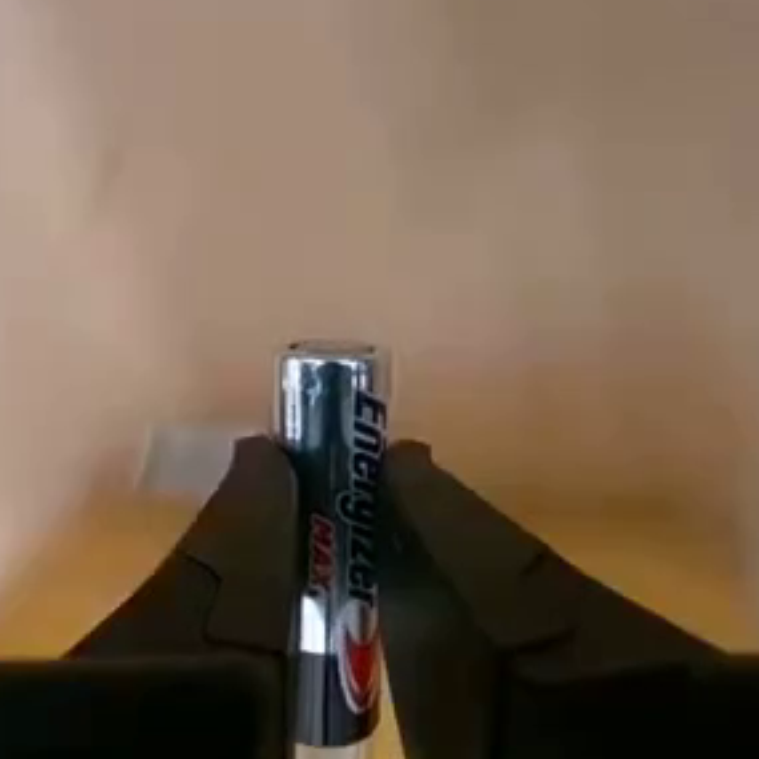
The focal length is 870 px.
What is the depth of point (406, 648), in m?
0.081
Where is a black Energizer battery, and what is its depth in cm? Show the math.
Position in the image: (331, 416)
Edge pixels: (331, 344), (331, 749)
Apparent span = 749 − 344 = 405 px
Actual span ≈ 4.6 cm
Depth = focal length × actual span / apparent span = 870 × 4.6 / 405 = 9.9 cm
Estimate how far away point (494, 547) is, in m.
0.077
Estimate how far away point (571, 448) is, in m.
0.187
